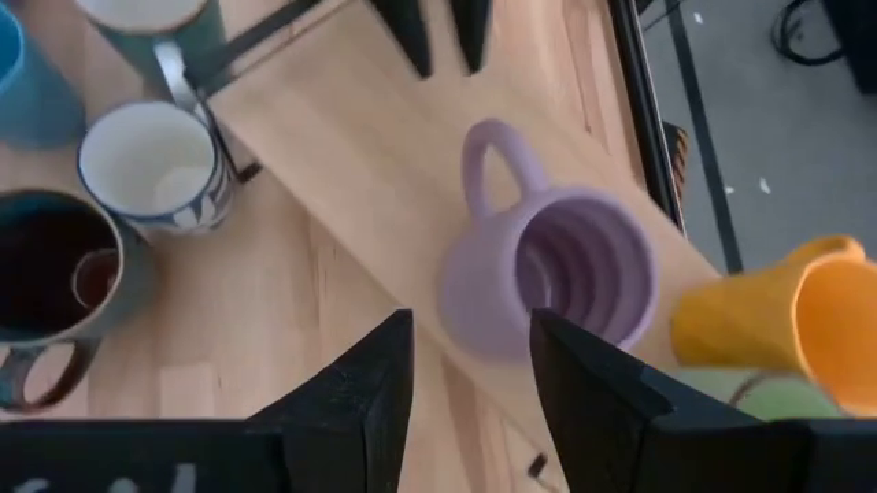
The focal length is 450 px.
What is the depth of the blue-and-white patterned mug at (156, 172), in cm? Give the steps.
Real size ≈ 8.4 cm
Opposite edges: (134, 222), (185, 111)
Apparent size = sqrt((185 - 134)^2 + (222 - 111)^2) = 122 px
Depth = focal length * real size / apparent size = 450 * 8.4 / 122 = 31.0 cm
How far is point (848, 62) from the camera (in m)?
1.886
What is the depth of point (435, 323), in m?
0.290
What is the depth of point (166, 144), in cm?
30.9
